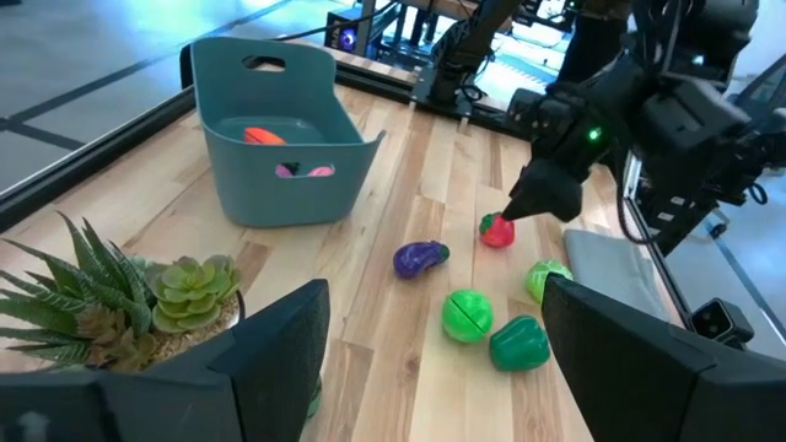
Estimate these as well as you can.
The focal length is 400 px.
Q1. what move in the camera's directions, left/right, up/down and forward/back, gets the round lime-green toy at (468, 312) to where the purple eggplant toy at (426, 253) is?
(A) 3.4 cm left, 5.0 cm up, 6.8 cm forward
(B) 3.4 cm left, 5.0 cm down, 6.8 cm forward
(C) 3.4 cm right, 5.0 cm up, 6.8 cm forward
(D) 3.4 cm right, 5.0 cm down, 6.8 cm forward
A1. (A)

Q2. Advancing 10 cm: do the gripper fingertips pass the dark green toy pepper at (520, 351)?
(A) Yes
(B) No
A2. (B)

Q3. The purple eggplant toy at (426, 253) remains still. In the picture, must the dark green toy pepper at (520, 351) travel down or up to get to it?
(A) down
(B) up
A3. (B)

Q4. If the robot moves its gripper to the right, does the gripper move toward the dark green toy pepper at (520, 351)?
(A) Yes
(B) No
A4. (A)

